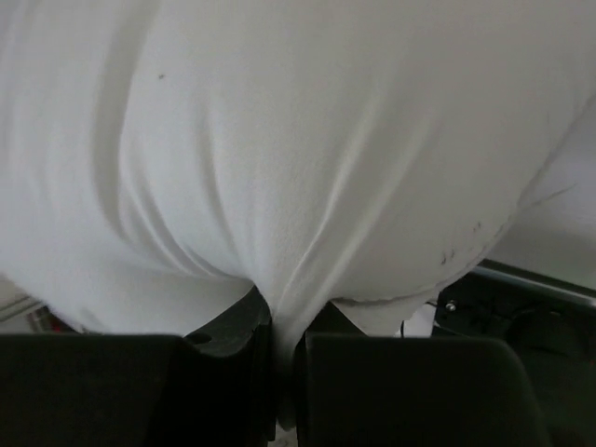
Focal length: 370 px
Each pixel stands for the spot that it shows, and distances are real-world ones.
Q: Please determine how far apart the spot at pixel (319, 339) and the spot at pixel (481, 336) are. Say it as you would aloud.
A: Forty centimetres
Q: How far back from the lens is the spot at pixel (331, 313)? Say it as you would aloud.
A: Nine centimetres
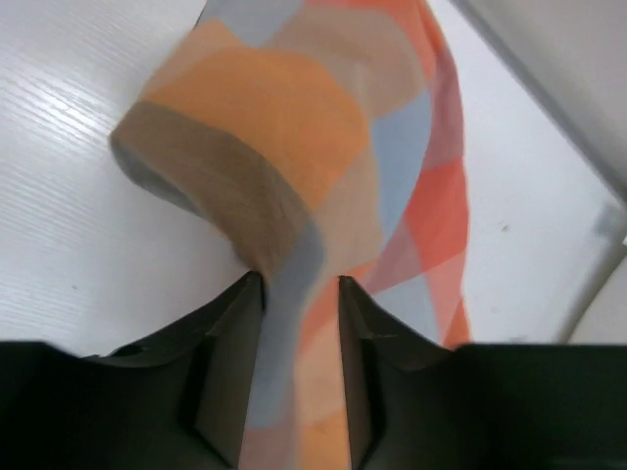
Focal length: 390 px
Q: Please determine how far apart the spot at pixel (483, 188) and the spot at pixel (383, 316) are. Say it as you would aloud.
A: Forty-two centimetres
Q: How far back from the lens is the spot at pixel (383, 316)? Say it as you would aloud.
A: Ten centimetres
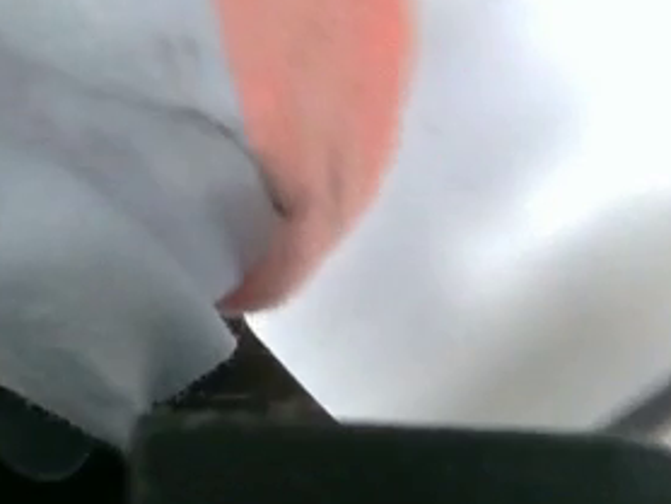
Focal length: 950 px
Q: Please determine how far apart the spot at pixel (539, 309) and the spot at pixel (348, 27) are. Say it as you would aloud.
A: Nine centimetres
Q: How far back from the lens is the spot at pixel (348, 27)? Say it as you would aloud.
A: Twenty-four centimetres
